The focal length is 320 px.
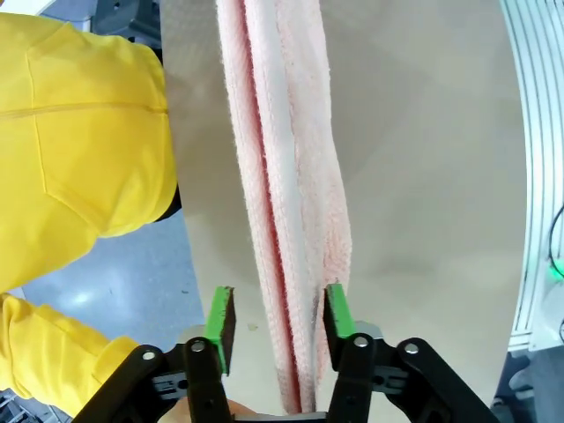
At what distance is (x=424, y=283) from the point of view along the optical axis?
1.586 ft

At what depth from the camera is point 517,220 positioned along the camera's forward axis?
41.9 centimetres

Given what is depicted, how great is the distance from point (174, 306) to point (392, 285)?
1.523 m

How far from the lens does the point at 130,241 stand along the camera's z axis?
5.608 ft

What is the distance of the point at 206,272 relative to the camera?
1.917 ft

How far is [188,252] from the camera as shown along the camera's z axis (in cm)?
161.3

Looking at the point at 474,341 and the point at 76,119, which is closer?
the point at 76,119

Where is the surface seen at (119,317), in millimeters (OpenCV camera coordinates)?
(-1095, 685, 1903)

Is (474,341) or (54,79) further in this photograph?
(474,341)

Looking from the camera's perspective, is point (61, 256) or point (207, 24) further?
point (207, 24)

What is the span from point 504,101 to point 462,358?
455 mm

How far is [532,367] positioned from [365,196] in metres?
1.752

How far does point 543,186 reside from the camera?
507 millimetres

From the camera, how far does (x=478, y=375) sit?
0.490m

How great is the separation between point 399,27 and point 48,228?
0.576 metres

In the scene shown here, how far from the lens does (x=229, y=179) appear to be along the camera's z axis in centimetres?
53.1

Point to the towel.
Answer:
(291, 177)

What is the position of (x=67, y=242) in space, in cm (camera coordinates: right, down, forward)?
(-30.5, 3.7, 38.5)
